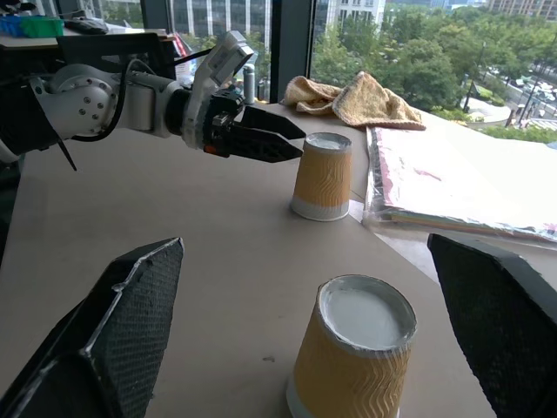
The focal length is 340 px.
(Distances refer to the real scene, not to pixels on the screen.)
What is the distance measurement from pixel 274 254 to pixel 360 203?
0.468ft

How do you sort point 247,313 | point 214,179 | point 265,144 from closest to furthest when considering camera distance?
point 247,313
point 265,144
point 214,179

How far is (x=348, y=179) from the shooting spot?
14.53 inches

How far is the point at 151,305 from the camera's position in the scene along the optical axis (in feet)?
0.258

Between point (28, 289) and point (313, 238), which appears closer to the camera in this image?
point (28, 289)

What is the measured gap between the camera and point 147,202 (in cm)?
40.1

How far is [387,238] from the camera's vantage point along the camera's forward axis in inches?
14.15

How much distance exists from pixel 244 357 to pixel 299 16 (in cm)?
119.4

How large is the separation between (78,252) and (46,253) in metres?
0.029

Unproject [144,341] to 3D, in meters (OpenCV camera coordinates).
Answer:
(-0.028, 0.029, 0.074)

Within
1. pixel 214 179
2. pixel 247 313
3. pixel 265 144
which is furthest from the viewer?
pixel 214 179

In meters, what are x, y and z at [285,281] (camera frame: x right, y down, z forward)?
(0.011, 0.064, 0.305)

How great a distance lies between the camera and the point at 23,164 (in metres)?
0.467

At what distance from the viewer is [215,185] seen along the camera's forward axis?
0.436 meters

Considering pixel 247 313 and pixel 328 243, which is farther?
pixel 328 243

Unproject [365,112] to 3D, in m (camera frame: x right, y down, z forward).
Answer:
(0.177, -0.186, 0.654)

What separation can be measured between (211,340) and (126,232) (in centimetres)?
16.3

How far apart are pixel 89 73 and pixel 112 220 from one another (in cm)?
15.0

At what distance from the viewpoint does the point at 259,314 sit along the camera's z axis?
27.5cm

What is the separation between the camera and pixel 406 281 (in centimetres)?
30.8

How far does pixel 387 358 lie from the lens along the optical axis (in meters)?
0.160

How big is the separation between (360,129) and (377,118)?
0.045 meters

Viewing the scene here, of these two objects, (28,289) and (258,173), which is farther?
(258,173)
